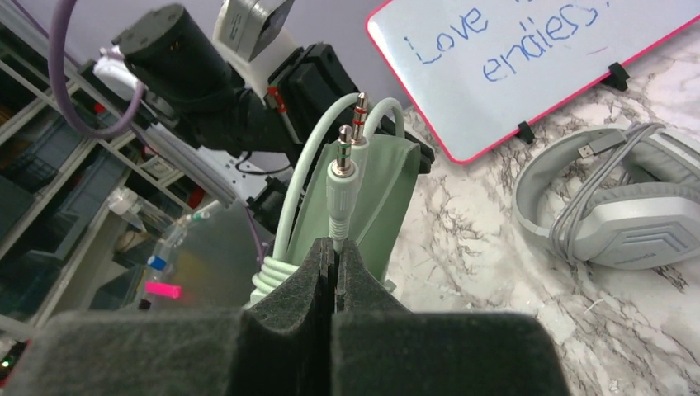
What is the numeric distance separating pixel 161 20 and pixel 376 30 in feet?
1.35

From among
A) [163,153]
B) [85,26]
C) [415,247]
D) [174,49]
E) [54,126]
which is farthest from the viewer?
[54,126]

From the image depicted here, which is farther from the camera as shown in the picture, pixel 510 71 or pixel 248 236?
pixel 248 236

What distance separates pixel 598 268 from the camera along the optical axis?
40.2 cm

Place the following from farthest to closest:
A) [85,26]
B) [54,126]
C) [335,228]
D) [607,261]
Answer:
[54,126], [85,26], [607,261], [335,228]

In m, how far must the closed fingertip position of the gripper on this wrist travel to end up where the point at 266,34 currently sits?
0.15

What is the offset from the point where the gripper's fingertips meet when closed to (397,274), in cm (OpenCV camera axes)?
(7.4, 9.4, 39.4)

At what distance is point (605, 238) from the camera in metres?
0.35

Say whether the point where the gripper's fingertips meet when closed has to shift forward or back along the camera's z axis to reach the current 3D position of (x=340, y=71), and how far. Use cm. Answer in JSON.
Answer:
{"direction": "forward", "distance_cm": 11.8}

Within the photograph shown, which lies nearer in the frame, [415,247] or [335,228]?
[335,228]

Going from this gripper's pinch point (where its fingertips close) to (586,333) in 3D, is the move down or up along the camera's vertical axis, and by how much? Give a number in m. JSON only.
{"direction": "down", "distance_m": 0.121}

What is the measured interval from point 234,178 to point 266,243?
0.22 meters

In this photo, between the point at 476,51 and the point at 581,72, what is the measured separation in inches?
6.25

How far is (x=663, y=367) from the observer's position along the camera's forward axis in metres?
0.32

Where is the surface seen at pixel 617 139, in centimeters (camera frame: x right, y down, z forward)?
(29.2, -6.6, 38.9)

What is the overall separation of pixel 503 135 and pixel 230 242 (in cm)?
63.1

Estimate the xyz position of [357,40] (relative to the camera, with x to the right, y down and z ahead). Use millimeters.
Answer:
(12, -338, 753)

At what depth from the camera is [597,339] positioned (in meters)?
0.36

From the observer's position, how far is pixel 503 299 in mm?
437

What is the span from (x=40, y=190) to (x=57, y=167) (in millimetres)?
211

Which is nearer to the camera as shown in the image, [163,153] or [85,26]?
[85,26]

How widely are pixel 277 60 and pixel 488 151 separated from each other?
0.43 meters

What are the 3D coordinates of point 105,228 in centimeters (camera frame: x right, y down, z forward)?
(-177.5, 20.2, 255.1)

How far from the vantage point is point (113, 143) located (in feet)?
7.68

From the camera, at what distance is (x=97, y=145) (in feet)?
7.76

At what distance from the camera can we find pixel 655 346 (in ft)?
1.10

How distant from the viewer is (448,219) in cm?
55.8
